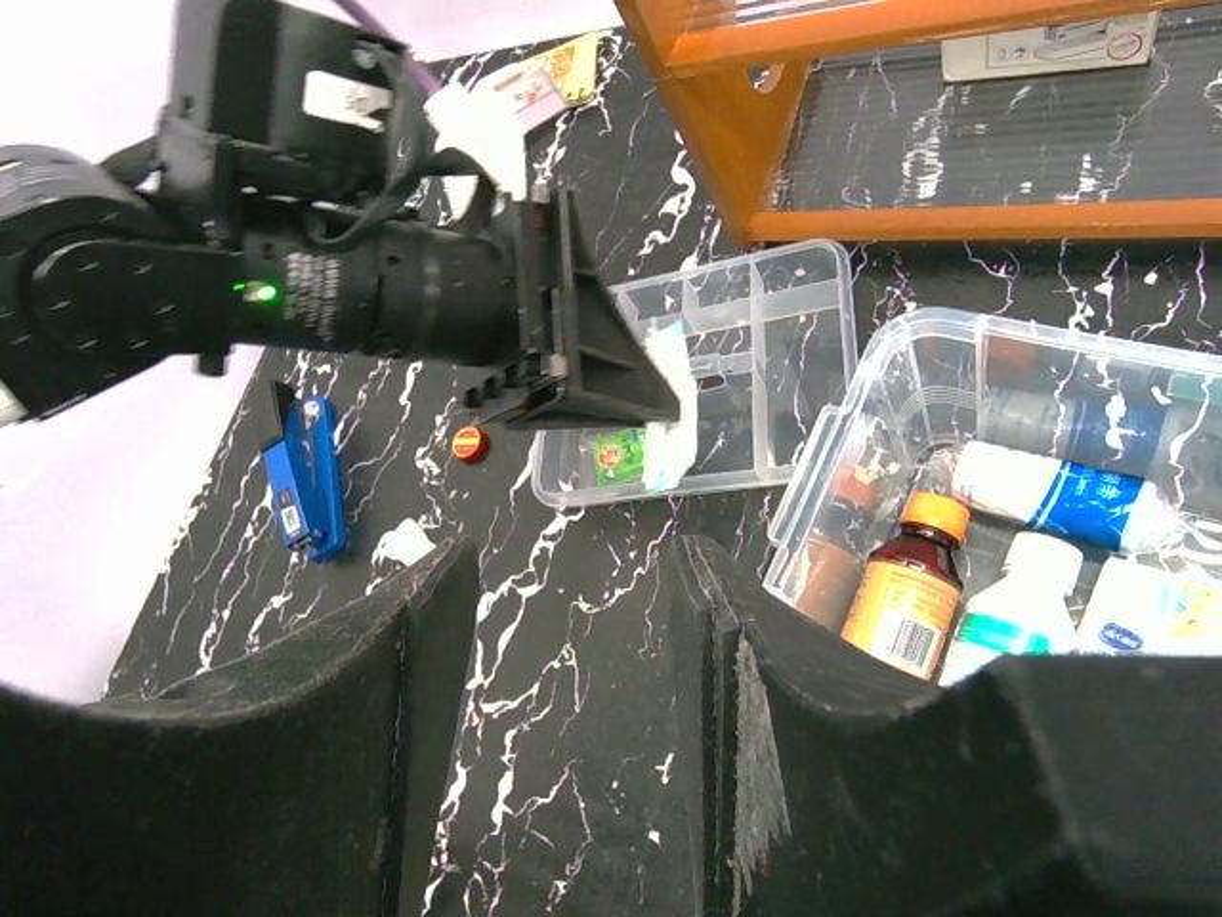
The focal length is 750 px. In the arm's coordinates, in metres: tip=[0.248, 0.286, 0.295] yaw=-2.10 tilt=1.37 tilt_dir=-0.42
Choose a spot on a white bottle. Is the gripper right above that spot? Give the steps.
White bottle: pixel (1020, 616)
Where the gripper would land: (848, 720)
Error right in the image ≈ 0.085 m
Error up in the image ≈ 0.030 m
Image right, in the arm's axes = (cos(yaw), sin(yaw)) = (cos(-2.10), sin(-2.10)) = (-0.505, -0.863)
Image up, in the arm's axes = (-sin(yaw), cos(yaw)) = (0.863, -0.505)
Move = error right × image right + error up × image up = 0.085 × (-0.505, -0.863) + 0.030 × (0.863, -0.505) = (-0.017, -0.089) m
New position = tip + move = (0.248, 0.286) + (-0.017, -0.089) = (0.231, 0.197) m
Distance to move = √((-0.017)² + (-0.089)²) = 0.091 m
Lined up (within 0.02 m)? 0.091 ≥ 0.02, so no
